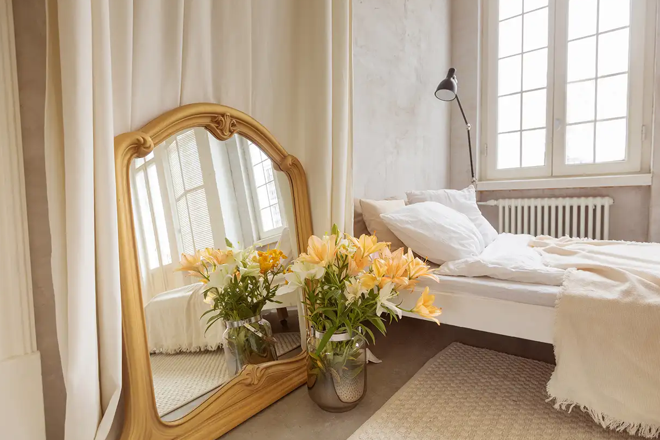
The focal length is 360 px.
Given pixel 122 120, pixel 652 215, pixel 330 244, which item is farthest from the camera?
pixel 652 215

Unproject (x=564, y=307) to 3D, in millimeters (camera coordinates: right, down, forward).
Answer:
(756, 281, 1156)

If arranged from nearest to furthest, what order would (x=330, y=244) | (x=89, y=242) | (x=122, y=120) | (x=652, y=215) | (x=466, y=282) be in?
(x=89, y=242) < (x=122, y=120) < (x=330, y=244) < (x=466, y=282) < (x=652, y=215)

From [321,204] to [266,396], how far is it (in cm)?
75

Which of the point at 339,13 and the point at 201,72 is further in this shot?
the point at 339,13

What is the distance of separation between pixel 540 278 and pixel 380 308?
624mm

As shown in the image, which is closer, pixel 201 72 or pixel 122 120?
pixel 122 120

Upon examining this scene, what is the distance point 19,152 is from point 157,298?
480 millimetres

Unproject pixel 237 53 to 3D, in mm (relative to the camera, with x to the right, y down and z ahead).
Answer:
(-327, -586, 1293)

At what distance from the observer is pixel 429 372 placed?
150 centimetres

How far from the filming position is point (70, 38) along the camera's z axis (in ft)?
2.55

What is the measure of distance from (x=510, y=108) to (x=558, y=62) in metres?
0.46

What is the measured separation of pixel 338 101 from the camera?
5.11 ft

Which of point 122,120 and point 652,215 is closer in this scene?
point 122,120

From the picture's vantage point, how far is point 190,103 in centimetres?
113

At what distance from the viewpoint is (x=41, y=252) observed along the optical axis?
914mm

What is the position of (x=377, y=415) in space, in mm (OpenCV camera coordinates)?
(158, 653, 1203)

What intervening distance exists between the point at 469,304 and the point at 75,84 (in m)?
1.38

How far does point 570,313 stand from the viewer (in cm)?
114

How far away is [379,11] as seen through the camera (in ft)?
7.25

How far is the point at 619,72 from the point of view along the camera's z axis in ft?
8.71

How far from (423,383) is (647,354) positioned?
2.37ft

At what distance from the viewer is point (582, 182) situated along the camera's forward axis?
2689 mm
